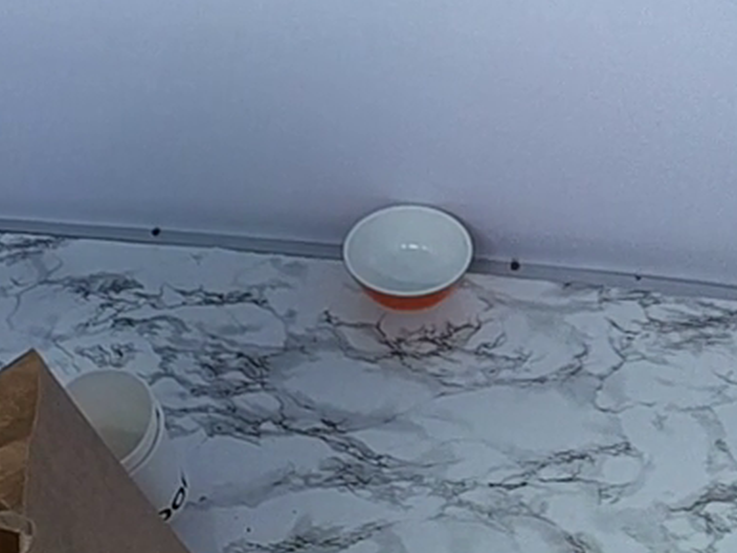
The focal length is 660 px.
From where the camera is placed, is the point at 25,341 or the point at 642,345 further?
the point at 25,341

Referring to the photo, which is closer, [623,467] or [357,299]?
[623,467]

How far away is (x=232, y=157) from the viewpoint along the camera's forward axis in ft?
2.154

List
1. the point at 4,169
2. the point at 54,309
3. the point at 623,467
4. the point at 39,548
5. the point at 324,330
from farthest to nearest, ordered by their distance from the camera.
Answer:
the point at 4,169 → the point at 54,309 → the point at 324,330 → the point at 623,467 → the point at 39,548

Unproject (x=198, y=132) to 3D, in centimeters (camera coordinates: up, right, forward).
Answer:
(14.6, -16.9, 64.0)

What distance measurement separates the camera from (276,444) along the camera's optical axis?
1.757 ft

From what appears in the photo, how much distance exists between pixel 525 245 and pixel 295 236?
0.245 metres

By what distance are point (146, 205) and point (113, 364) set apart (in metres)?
0.210

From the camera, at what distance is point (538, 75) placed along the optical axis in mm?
527

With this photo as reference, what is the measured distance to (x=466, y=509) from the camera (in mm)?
484

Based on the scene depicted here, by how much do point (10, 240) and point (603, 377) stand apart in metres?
0.704

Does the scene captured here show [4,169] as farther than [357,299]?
Yes

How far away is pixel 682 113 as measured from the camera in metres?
0.519

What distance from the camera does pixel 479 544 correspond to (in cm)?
46.4

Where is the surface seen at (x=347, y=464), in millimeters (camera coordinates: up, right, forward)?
(-151, -15, 519)

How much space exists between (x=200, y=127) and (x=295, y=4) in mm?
176

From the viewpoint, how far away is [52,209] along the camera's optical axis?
768mm

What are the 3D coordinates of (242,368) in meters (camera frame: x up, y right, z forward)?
(-0.084, -0.115, 0.593)

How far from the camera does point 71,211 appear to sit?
761 mm

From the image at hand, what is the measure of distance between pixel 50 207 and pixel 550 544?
0.686m

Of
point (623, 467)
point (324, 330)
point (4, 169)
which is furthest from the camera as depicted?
point (4, 169)

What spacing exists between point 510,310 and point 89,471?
0.460m

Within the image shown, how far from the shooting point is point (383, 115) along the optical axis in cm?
58.7
